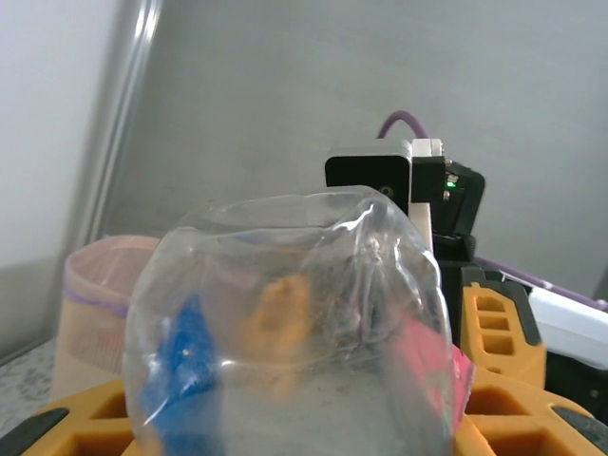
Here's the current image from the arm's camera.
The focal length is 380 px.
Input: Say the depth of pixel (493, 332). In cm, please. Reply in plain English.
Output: It's roughly 13.9 cm from the lens.
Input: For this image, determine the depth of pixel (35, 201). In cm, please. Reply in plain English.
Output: The depth is 68.7 cm.
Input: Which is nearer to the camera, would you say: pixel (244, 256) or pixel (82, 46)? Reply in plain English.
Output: I'd say pixel (244, 256).
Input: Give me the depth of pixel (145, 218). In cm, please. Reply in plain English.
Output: Its depth is about 83.4 cm.
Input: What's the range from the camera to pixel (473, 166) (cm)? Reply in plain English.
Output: Roughly 74.8 cm from the viewpoint.
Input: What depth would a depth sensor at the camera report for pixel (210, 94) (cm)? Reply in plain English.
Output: Estimated at 77.4 cm.
